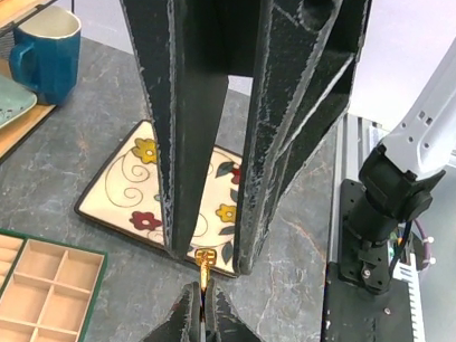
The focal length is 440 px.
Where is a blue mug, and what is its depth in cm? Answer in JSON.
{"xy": [47, 49], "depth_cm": 54.0}
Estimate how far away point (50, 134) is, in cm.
60.7
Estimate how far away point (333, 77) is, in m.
0.141
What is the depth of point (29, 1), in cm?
49.4
